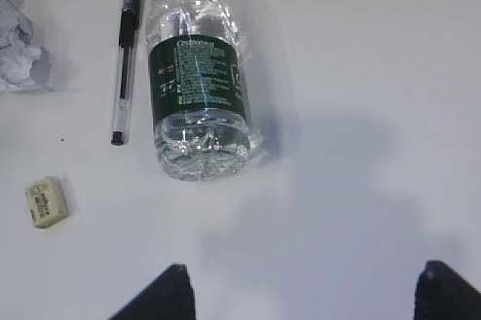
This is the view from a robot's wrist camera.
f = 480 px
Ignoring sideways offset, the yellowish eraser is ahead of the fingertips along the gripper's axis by 22 centimetres.
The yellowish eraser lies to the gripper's left.
